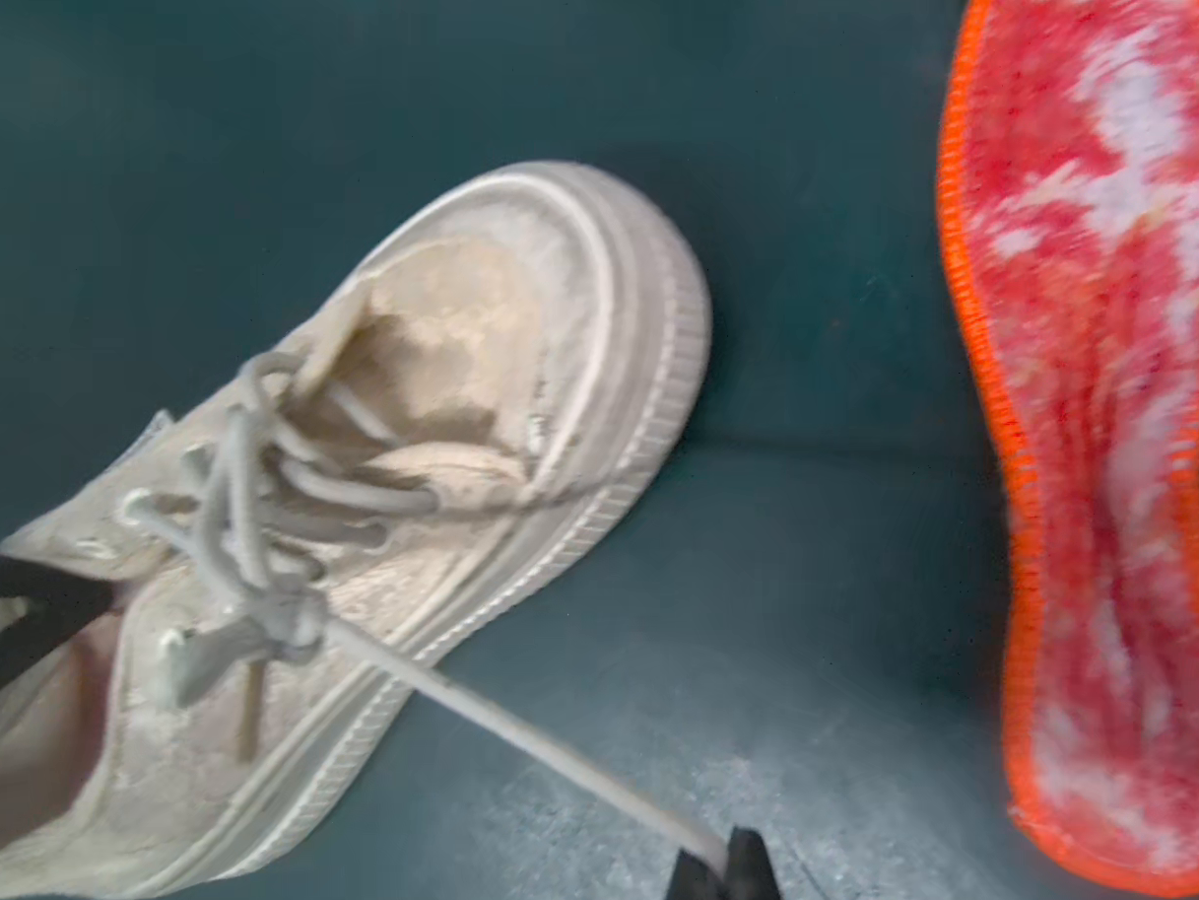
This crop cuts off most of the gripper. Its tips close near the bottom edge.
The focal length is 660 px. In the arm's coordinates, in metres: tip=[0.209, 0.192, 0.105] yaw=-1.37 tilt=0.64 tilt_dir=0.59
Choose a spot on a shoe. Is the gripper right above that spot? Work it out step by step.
Shoe: pixel (412, 458)
Where the gripper would land: (733, 886)
Offset right in the picture ≈ -0.102 m
Offset up in the picture ≈ 0.072 m
Picture right, in the arm's axes = (cos(yaw), sin(yaw)) = (cos(-1.37), sin(-1.37)) = (0.199, -0.980)
Picture up, in the arm's axes = (-sin(yaw), cos(yaw)) = (0.980, 0.199)
Move = offset right × picture right + offset up × picture up = -0.102 × (0.199, -0.980) + 0.072 × (0.980, 0.199) = (0.050, 0.114) m
Goal = tip + move = (0.209, 0.192) + (0.050, 0.114) = (0.259, 0.306) m
Length of the move = √(0.050² + 0.114²) = 0.124 m
Lined up (within 0.02 m)? 0.124 ≥ 0.02, so no
